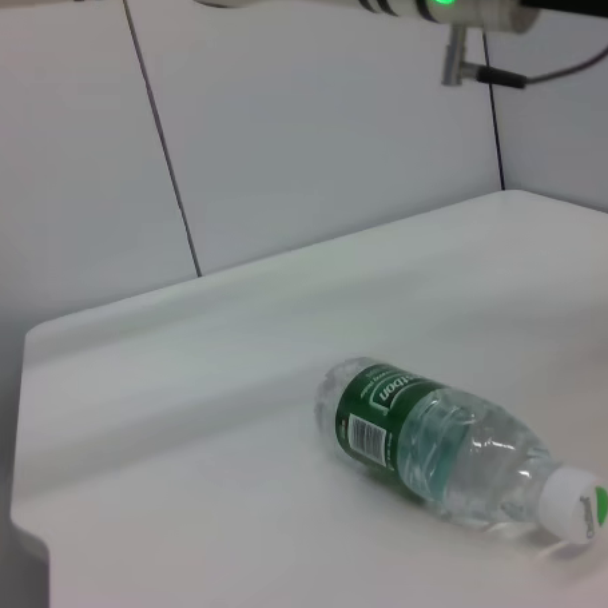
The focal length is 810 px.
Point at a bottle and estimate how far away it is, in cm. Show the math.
Location: (444, 441)
Opposite edges: (431, 504), (493, 404)
Size in pixels = sqrt((493 - 431)^2 + (504 - 404)^2) = 118 px
Physical size ≈ 6.0 cm
Depth = focal length * physical size / size in pixels = 810 * 6.0 / 118 = 41.2 cm
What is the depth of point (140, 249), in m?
0.899
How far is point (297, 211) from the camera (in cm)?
94.8
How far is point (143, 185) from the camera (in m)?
0.879
